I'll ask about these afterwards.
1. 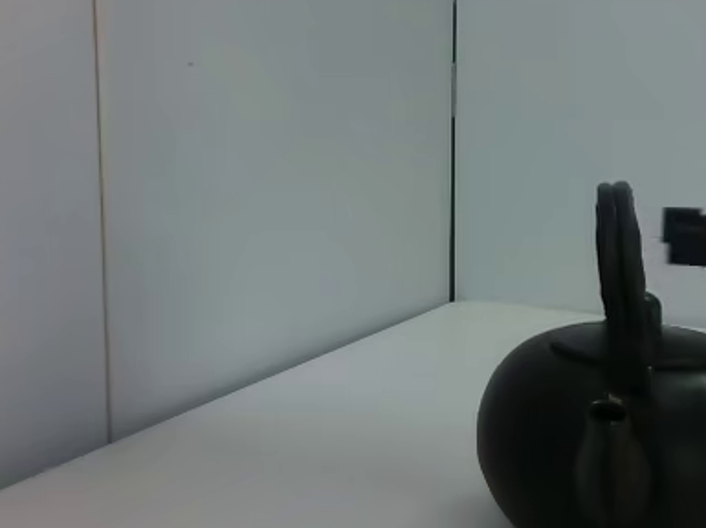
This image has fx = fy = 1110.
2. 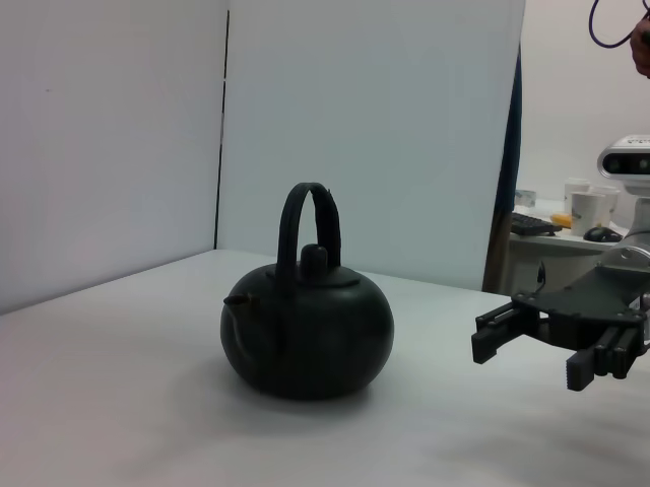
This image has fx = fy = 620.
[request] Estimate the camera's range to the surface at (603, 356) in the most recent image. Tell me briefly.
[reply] Approximately 35.3 cm.
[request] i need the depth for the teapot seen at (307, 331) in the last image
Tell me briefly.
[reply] I'd say 42.6 cm.
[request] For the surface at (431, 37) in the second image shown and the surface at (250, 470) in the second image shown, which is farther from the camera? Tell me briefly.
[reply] The surface at (431, 37) in the second image shown is farther.
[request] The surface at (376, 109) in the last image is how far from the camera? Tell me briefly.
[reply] Close to 83.5 cm.
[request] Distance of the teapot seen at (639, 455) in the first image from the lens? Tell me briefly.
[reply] Looks like 43.2 cm.
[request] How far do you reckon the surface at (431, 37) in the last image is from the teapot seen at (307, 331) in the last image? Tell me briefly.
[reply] 51.5 cm
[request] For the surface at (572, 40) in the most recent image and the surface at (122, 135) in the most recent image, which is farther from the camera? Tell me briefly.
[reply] The surface at (572, 40) in the most recent image.
